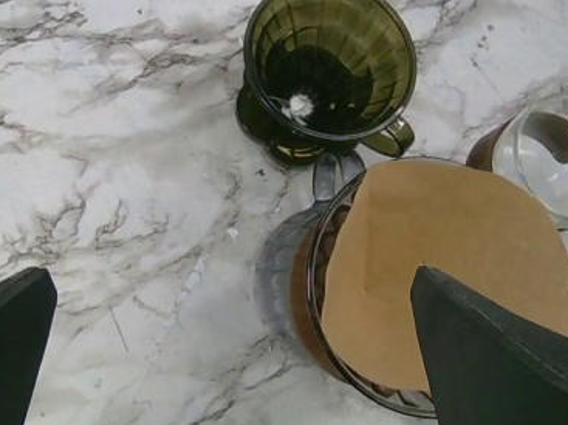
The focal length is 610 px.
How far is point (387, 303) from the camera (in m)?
0.241
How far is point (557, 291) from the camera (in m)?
0.248
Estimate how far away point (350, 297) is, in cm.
24.0
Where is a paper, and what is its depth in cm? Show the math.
Location: (463, 221)
Opposite edges: (324, 307), (552, 222)
Span in the image = √((552 − 324)² + (307 − 222)²) = 243 px
Actual span ≈ 10.4 cm
Distance from the camera = focal length × actual span ÷ span in the image = 610 × 10.4 ÷ 243 = 26.1 cm
